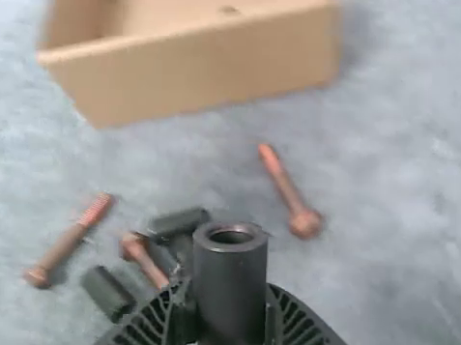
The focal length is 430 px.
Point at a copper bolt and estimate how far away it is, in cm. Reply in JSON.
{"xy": [39, 273], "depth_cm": 26.7}
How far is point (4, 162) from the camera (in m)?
0.34
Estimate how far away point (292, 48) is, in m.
0.28
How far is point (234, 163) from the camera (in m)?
0.30
